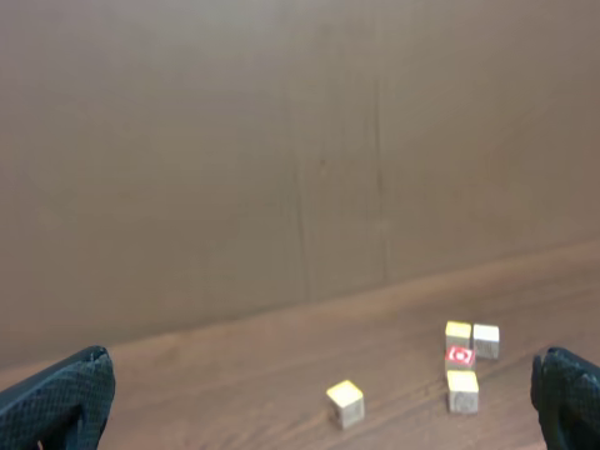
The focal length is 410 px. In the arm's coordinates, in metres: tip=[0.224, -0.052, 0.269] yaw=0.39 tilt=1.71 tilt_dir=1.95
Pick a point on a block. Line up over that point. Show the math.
Block: pixel (346, 398)
Spot straight below the gripper: below the image
Error right in the image ~ 0.010 m
Error up in the image ~ 0.278 m
Image right, in the arm's axes = (cos(yaw), sin(yaw)) = (cos(0.39), sin(0.39)) = (0.925, 0.380)
Image up, in the arm's axes = (-sin(yaw), cos(yaw)) = (-0.380, 0.925)
Move = error right * image right + error up * image up = 0.010 * (0.925, 0.380) + 0.278 * (-0.380, 0.925) = (-0.096, 0.261) m
New position = tip + move = (0.224, -0.052) + (-0.096, 0.261) = (0.128, 0.209) m
Length of the move = sqrt((-0.096)**2 + 0.261**2) = 0.278 m
Lined up to begin with (within 0.02 m)? 0.278 >= 0.02, so no
